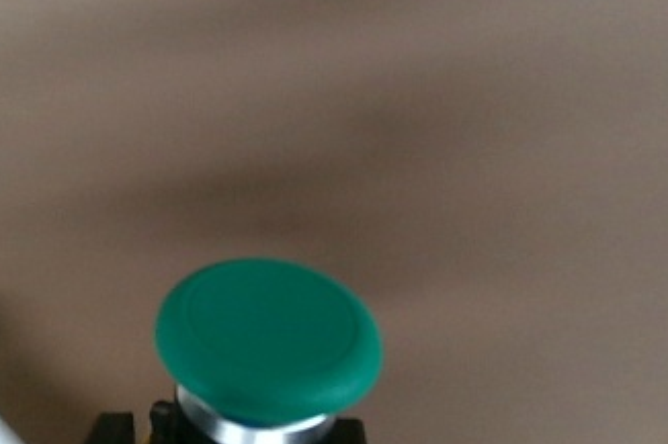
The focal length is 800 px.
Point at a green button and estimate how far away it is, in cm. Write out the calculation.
Location: (261, 336)
Edges: (156, 341), (380, 341)
Size in the image = 380 - 156 = 224 px
Physical size ≈ 3.7 cm
Distance = focal length × physical size / size in the image = 800 × 3.7 / 224 = 13.2 cm
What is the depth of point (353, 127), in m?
0.338
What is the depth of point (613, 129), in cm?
32.6
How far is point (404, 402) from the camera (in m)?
0.383
